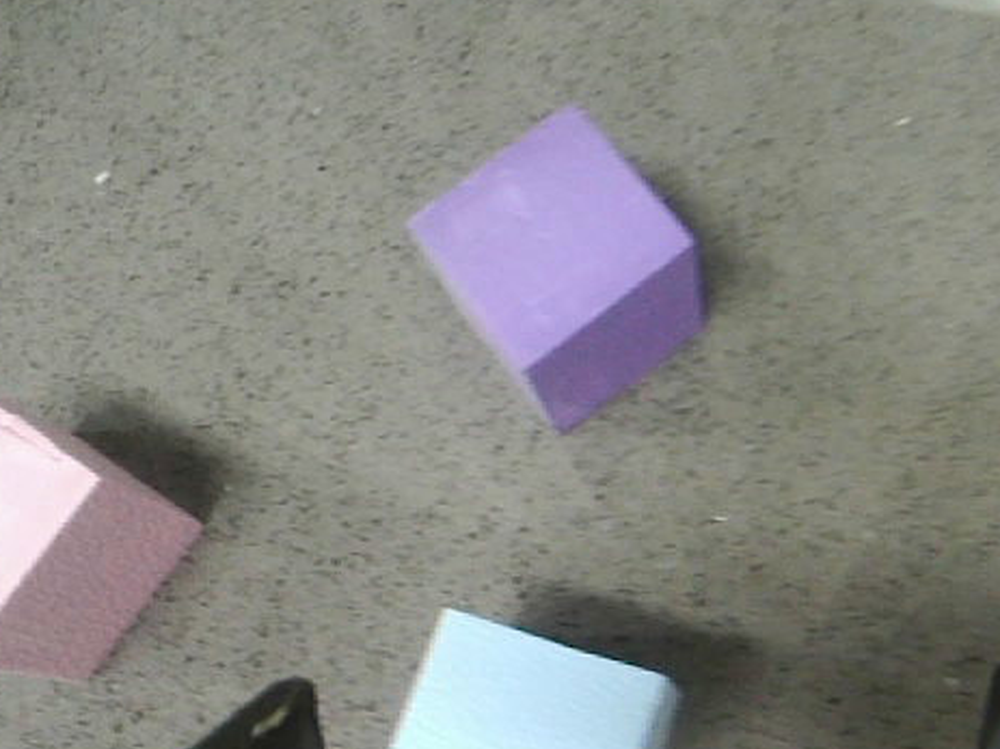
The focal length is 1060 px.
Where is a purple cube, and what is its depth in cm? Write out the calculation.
Position in the image: (569, 266)
Edge pixels: (490, 159), (648, 369)
Size in the image = √((648 − 490)² + (369 − 159)²) = 263 px
Physical size ≈ 8.0 cm
Distance = focal length × physical size ÷ size in the image = 1060 × 8.0 ÷ 263 = 32.2 cm
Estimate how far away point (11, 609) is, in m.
0.28
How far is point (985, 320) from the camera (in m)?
0.35
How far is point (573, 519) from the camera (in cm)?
33.7
